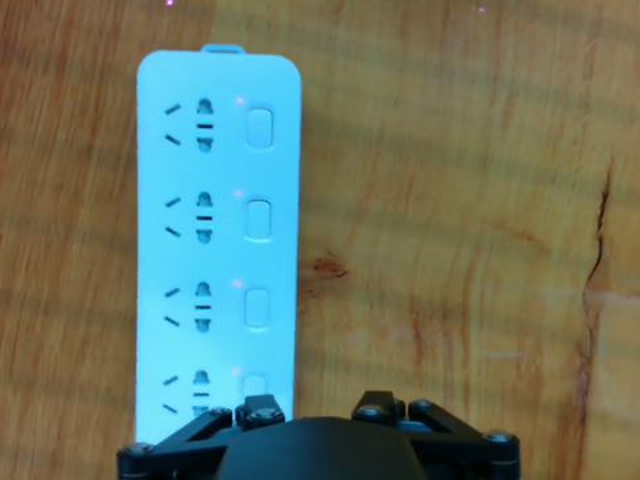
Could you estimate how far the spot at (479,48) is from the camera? 312 mm
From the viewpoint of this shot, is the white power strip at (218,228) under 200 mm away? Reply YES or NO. NO
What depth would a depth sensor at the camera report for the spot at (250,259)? 286 mm
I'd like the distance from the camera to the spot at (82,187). 306 mm
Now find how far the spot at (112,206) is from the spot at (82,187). 18 mm
